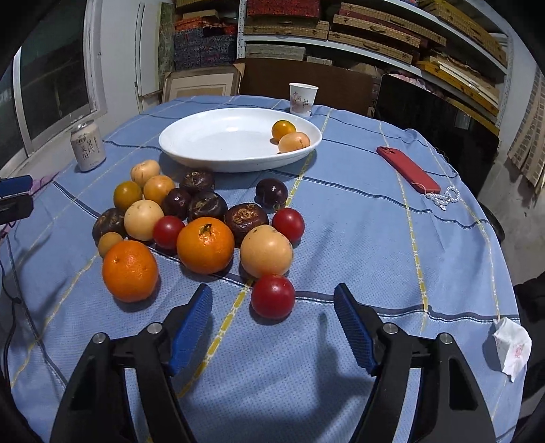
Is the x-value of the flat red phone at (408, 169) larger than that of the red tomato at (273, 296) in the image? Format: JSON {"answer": "yes"}
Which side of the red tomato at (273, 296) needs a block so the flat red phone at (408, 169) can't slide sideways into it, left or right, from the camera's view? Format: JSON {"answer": "right"}
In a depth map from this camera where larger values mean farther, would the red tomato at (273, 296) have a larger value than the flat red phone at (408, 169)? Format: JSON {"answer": "no"}
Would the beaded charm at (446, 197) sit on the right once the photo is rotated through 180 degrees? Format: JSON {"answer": "no"}
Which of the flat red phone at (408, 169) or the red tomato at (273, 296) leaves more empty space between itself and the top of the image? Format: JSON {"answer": "the red tomato"}
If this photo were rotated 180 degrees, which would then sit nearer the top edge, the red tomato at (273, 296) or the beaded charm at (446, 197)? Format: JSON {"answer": "the red tomato"}
